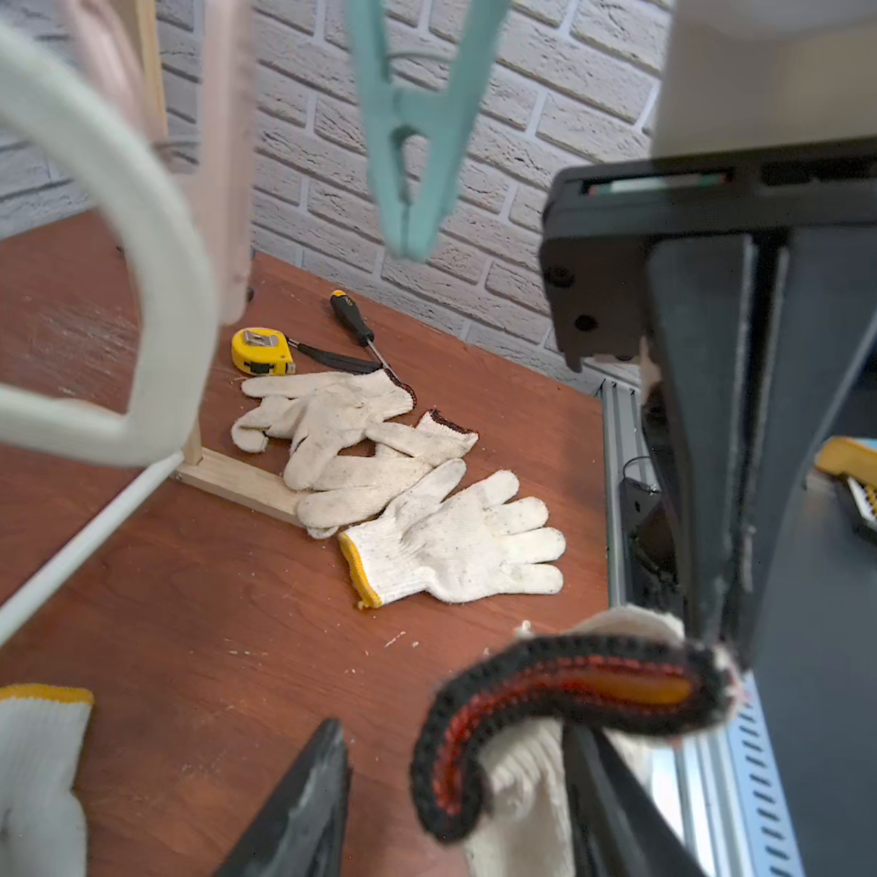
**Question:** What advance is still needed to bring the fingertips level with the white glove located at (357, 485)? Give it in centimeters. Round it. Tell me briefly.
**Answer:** Approximately 31 cm.

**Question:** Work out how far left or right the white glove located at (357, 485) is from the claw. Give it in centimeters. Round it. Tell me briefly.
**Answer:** Estimate: 9 cm to the left.

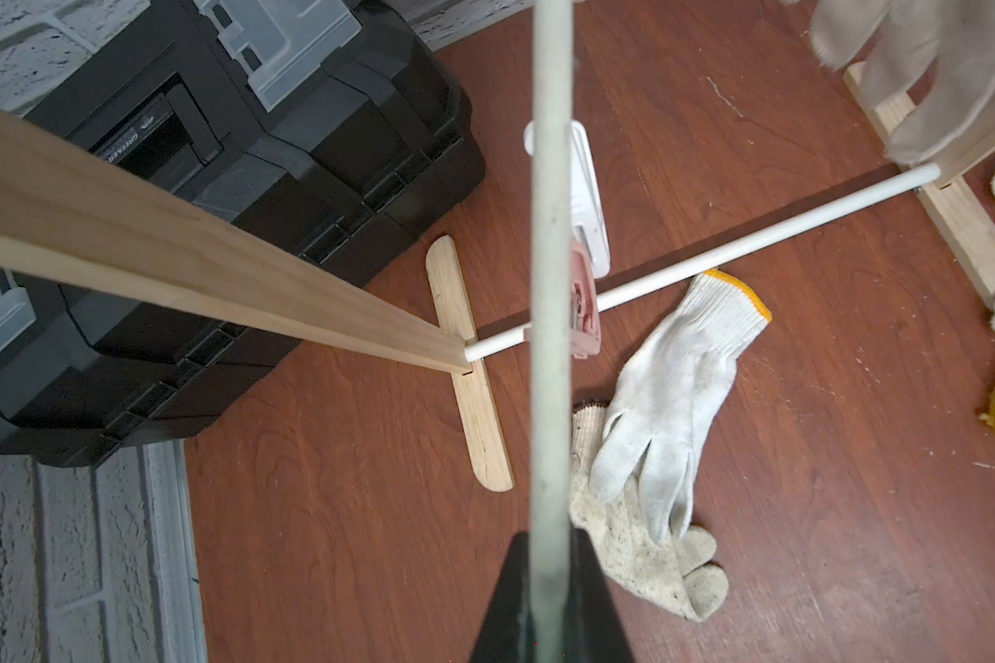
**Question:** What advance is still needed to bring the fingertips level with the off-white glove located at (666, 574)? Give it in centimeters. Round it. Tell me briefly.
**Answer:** Approximately 15 cm.

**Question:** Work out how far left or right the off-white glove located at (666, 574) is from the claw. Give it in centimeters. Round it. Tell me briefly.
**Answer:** Estimate: 9 cm to the right.

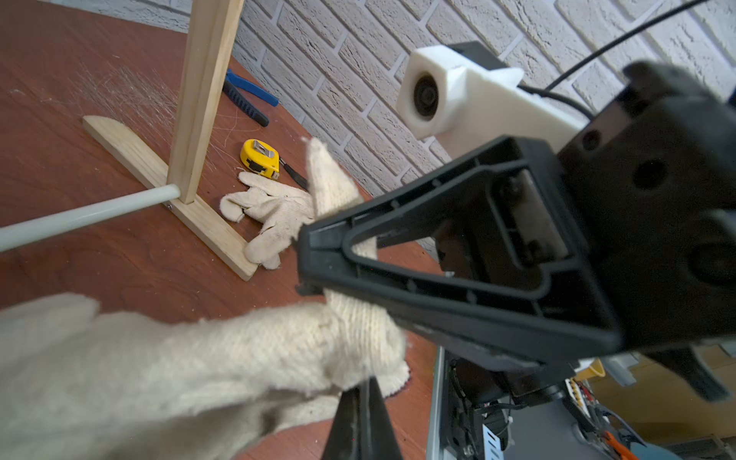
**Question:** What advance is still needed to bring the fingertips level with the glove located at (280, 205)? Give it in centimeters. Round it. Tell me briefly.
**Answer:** Approximately 26 cm.

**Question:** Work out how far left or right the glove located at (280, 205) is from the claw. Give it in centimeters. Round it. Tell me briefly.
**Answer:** Estimate: 11 cm to the left.

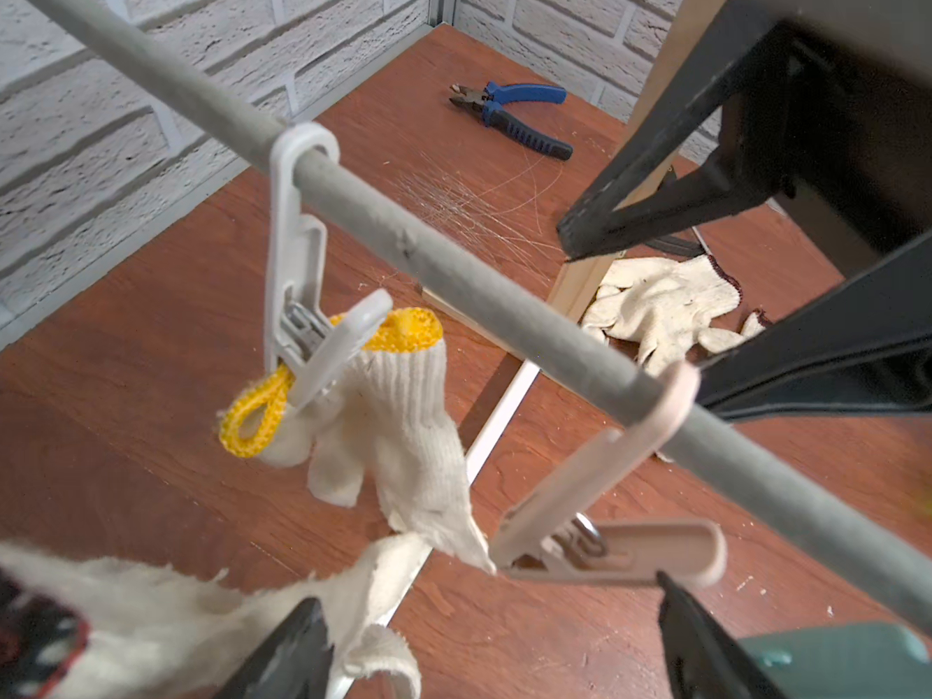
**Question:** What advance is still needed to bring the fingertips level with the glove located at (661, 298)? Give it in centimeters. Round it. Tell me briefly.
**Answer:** Approximately 34 cm.

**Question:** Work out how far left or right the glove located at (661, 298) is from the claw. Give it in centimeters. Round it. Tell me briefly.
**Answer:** Estimate: 15 cm to the right.

